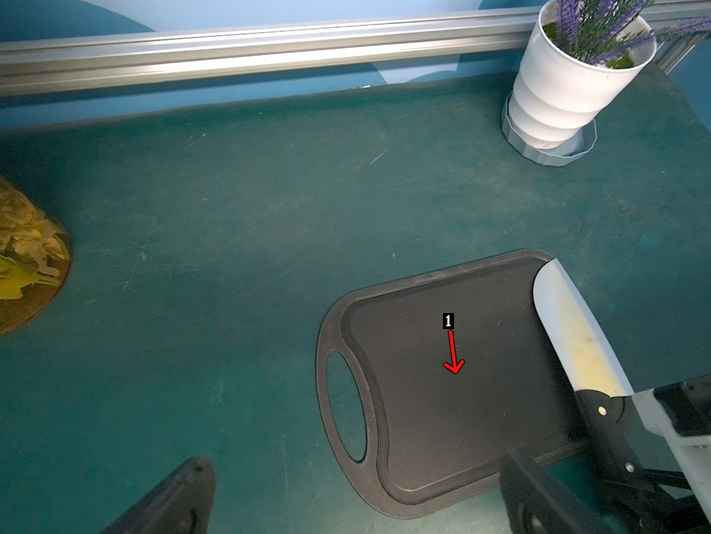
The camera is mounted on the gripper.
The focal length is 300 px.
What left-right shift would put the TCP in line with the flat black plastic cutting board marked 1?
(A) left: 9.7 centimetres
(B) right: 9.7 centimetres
B

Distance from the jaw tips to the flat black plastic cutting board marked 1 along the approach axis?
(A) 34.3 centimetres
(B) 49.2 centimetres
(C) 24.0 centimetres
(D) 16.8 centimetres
D

